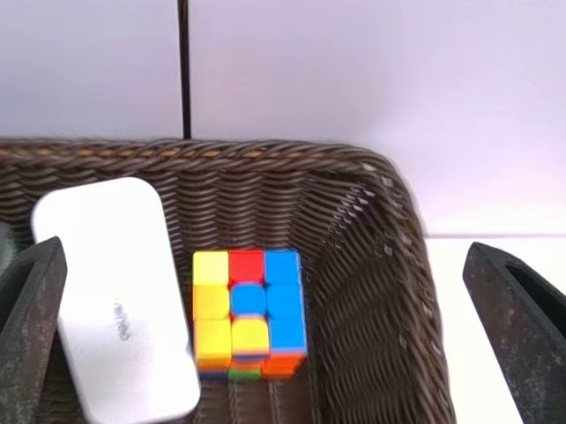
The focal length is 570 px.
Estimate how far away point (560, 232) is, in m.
0.385
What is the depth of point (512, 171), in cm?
31.6
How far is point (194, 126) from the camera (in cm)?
27.9
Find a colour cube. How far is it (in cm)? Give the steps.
Position in the image: (250, 345)
Opposite edges: (193, 316), (303, 313)
Size in pixels = √((303 − 193)² + (316 − 313)²) = 110 px
Actual size ≈ 5.7 cm
Distance = focal length × actual size ÷ size in pixels = 570 × 5.7 ÷ 110 = 29.5 cm
